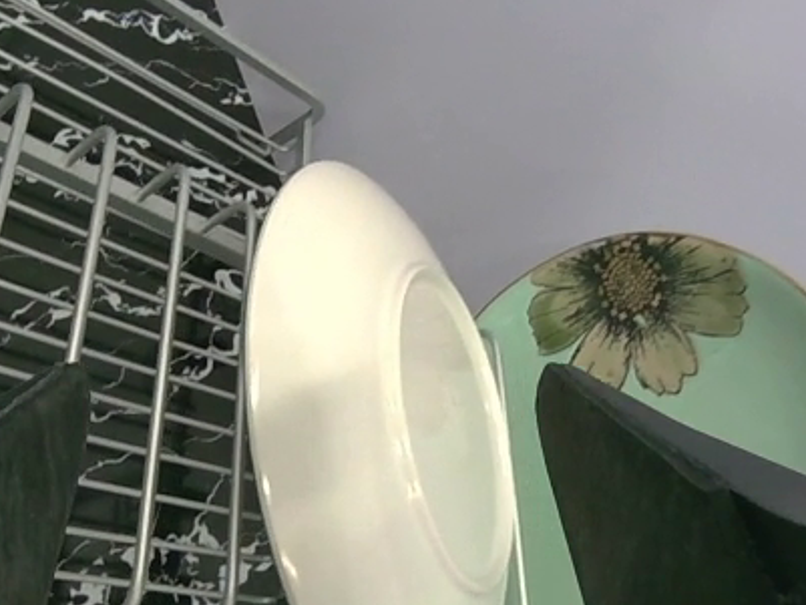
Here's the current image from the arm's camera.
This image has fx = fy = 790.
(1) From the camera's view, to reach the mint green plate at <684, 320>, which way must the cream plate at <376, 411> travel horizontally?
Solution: Right.
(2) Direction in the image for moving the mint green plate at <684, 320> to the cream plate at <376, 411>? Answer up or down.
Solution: Down.
